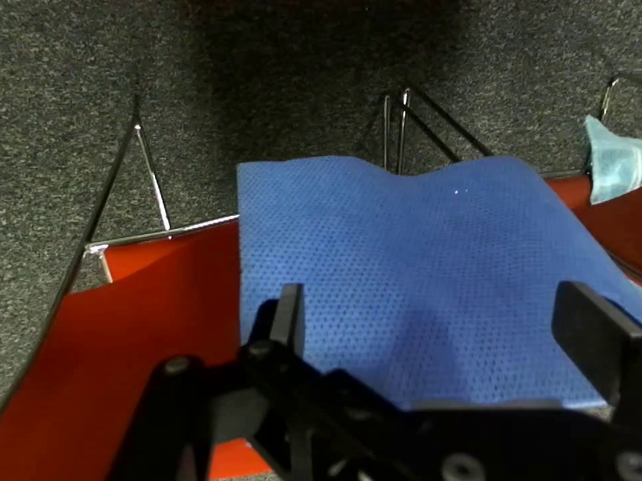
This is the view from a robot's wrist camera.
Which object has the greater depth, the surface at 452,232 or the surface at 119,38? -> surface at 119,38
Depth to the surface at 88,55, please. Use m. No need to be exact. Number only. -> 0.78
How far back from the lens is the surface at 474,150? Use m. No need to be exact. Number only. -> 0.99
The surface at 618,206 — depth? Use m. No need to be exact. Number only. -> 0.48
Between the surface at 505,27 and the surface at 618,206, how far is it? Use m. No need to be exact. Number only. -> 0.55
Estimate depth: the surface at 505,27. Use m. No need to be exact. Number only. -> 0.87
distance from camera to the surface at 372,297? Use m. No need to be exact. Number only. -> 0.23
